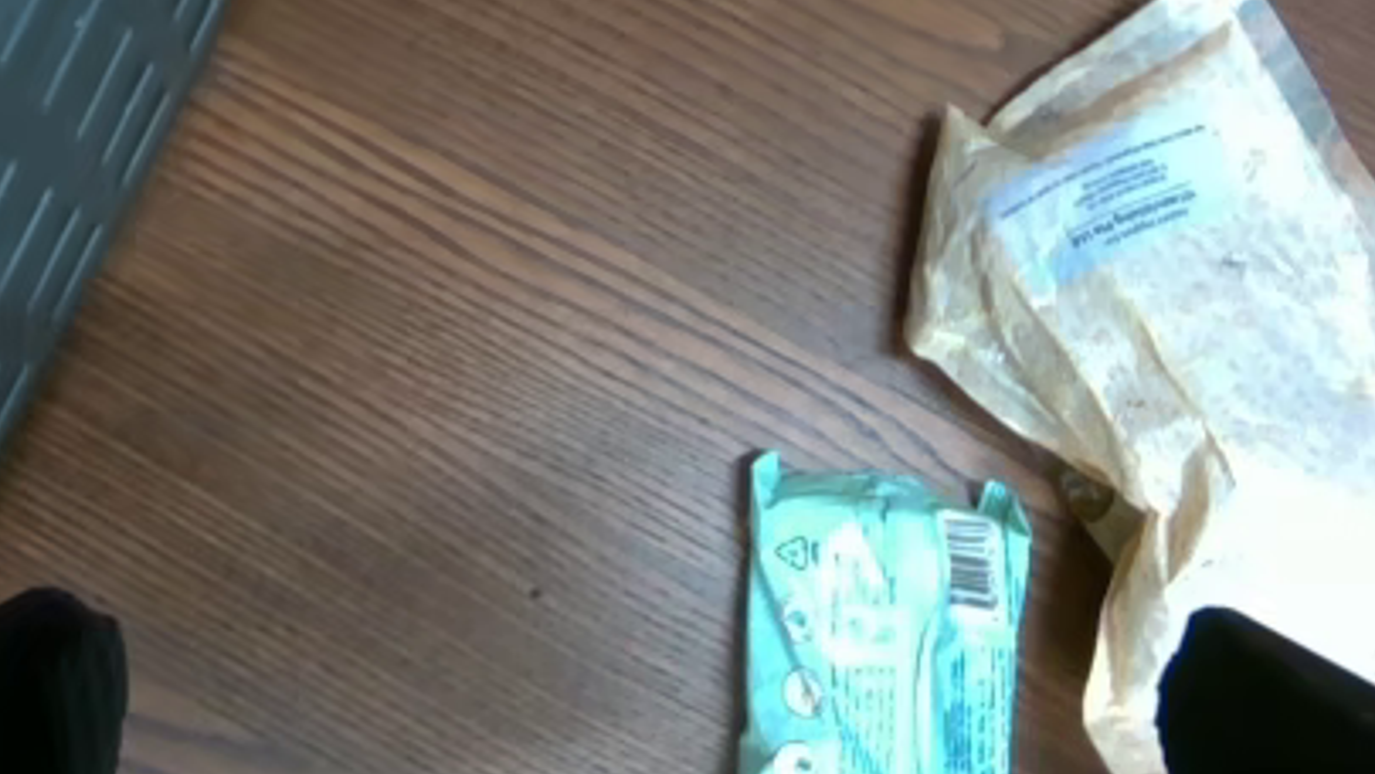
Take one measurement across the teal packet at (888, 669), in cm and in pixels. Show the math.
Actual span ~ 7.1 cm
Edge pixels: (749, 663), (1017, 675)
Span in pixels = sqrt((1017 - 749)**2 + (675 - 663)**2) = 268 px
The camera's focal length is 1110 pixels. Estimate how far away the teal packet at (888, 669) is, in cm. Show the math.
Distance from the camera = focal length * actual span / span in pixels = 1110 * 7.1 / 268 = 29.4 cm
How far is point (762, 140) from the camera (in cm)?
33.8
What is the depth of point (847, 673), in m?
0.289
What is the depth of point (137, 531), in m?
0.298
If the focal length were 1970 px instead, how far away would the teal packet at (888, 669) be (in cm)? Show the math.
Distance from the camera = focal length * actual span / span in pixels = 1970 * 7.1 / 268 = 52.2 cm
